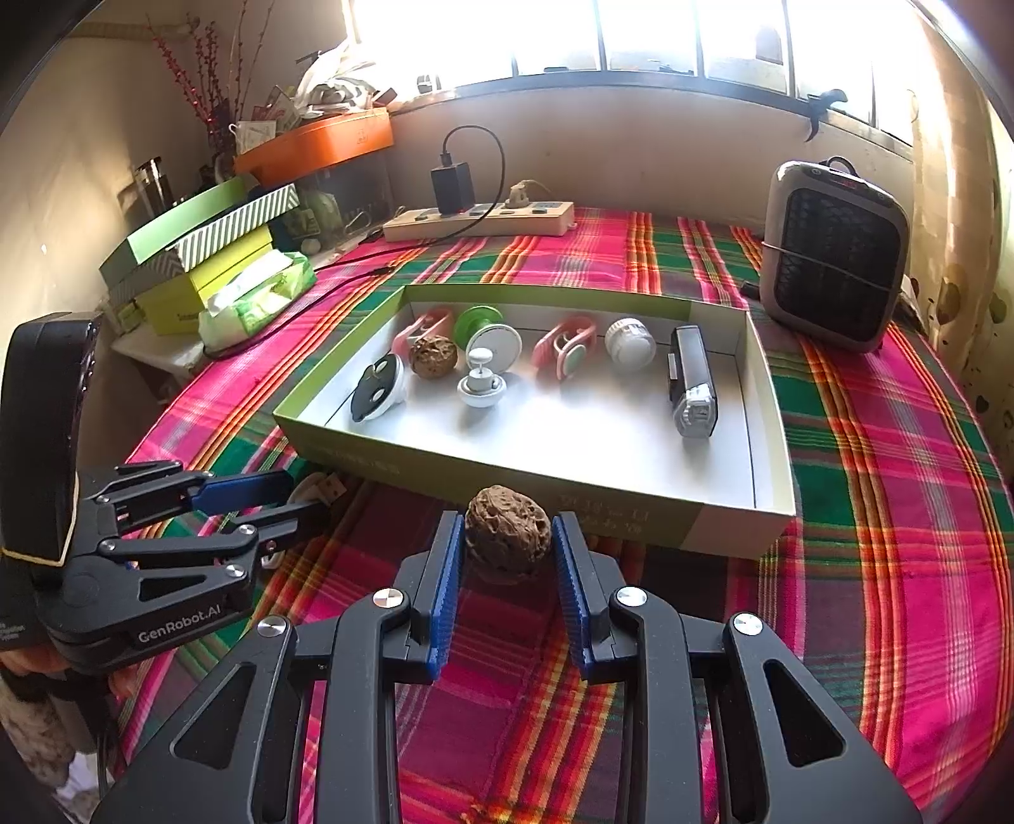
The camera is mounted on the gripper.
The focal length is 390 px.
Please estimate how far the power strip at pixel (547, 215) lies from the wrinkled brown walnut at pixel (505, 525). No need to be exact. Use a full sentence. -> Between the power strip at pixel (547, 215) and the wrinkled brown walnut at pixel (505, 525), the distance is 16in.
how wide the wrinkled brown walnut at pixel (505, 525) is? No need to be exact. Use a full sentence. -> The estimated width of the wrinkled brown walnut at pixel (505, 525) is 1in.
How far is the power strip from where the picture was taken? No need to be exact. Use a full sentence. -> The depth of the power strip is 16in.
How far is the wrinkled brown walnut at pixel (505, 525) from where the picture was taken? No need to be exact. Use a full sentence. -> The z-distance from the camera to the wrinkled brown walnut at pixel (505, 525) is 4in.
